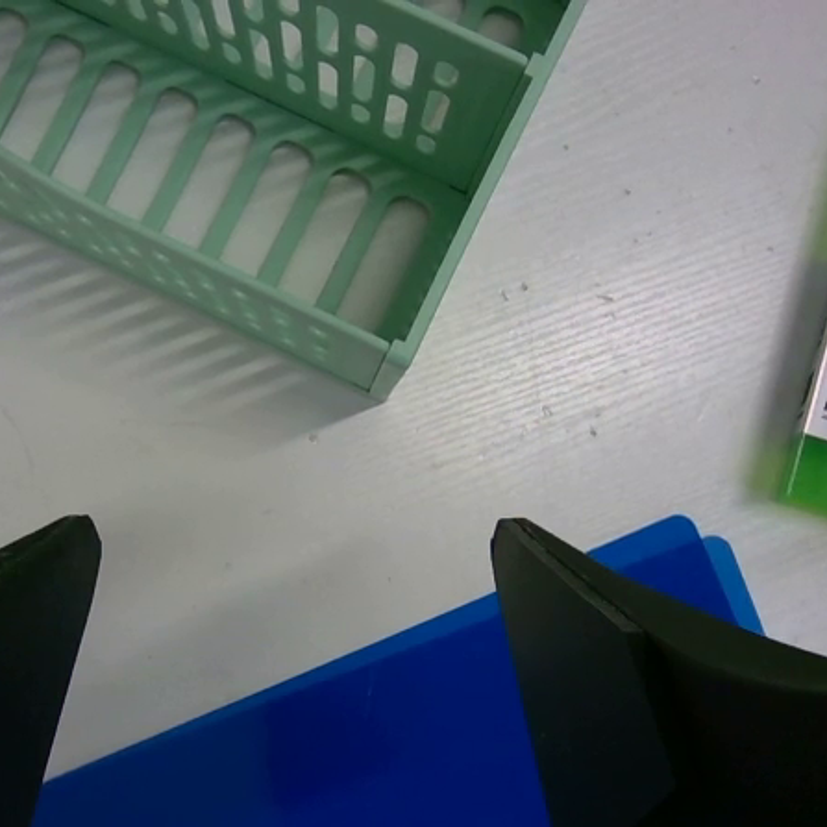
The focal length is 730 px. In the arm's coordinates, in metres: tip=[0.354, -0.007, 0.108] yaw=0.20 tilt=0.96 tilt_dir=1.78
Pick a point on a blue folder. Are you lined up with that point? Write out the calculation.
Blue folder: at (380, 768)
Spot straight below the gripper: (310, 521)
Gap right in the picture ≈ 0.024 m
Gap up in the picture ≈ -0.087 m
Picture right, in the arm's axes = (cos(yaw), sin(yaw)) = (cos(0.20), sin(0.20)) = (0.980, 0.199)
Picture up, in the arm's axes = (-sin(yaw), cos(yaw)) = (-0.199, 0.980)
Move = gap right × picture right + gap up × picture up = 0.024 × (0.980, 0.199) + (-0.087) × (-0.199, 0.980) = (0.041, -0.080) m
New position = tip + move = (0.354, -0.007) + (0.041, -0.080) = (0.395, -0.087) m
Length of the move = √(0.041² + (-0.080)²) = 0.090 m
Lined up (within 0.02 m)? 0.090 ≥ 0.02, so no
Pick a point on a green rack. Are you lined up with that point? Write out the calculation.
Green rack: at (396, 93)
Spot straight below the gripper: (310, 521)
Gap right in the picture ≈ 0.028 m
Gap up in the picture ≈ 0.128 m
Picture right, in the arm's axes = (cos(yaw), sin(yaw)) = (cos(0.20), sin(0.20)) = (0.980, 0.199)
Picture up, in the arm's axes = (-sin(yaw), cos(yaw)) = (-0.199, 0.980)
Move = gap right × picture right + gap up × picture up = 0.028 × (0.980, 0.199) + 0.128 × (-0.199, 0.980) = (0.002, 0.131) m
New position = tip + move = (0.354, -0.007) + (0.002, 0.131) = (0.356, 0.124) m
Length of the move = √(0.002² + 0.131²) = 0.131 m
Lined up (within 0.02 m)? 0.131 ≥ 0.02, so no
